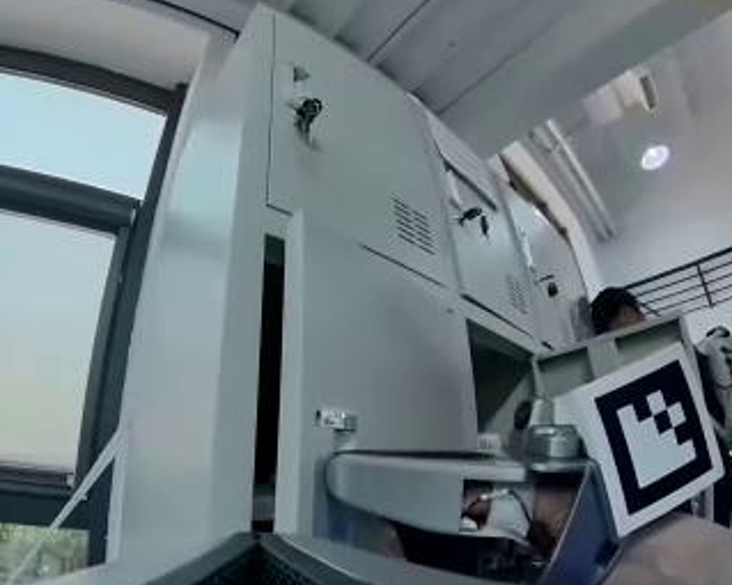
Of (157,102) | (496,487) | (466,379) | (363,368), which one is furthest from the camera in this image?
(157,102)

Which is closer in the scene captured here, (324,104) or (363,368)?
(363,368)

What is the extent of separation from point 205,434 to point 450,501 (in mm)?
155

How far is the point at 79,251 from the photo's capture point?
829 millimetres

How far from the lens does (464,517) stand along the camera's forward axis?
14.6 centimetres

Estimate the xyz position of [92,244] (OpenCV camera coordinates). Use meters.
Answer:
(-0.820, -0.192, 0.868)

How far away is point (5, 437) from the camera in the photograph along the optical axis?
500 mm

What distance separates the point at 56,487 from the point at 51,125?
4.114ft

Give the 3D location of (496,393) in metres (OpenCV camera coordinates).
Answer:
(0.260, 0.185, 0.670)

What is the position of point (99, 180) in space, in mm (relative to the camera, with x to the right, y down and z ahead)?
(-853, -431, 947)

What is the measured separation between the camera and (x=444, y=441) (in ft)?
1.083

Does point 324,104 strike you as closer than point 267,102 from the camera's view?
No

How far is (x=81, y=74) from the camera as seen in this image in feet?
3.421

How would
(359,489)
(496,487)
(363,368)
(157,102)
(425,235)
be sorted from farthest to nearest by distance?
1. (157,102)
2. (425,235)
3. (363,368)
4. (359,489)
5. (496,487)

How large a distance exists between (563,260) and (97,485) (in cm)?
148.8

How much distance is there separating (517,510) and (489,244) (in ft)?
1.818

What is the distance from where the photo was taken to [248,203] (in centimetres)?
29.2

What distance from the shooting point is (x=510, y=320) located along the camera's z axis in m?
0.592

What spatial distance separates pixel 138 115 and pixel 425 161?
1256 mm

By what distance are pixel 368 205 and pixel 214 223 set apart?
183mm

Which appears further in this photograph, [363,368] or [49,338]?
[49,338]

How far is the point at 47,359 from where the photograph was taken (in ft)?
2.138

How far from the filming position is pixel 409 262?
429 mm
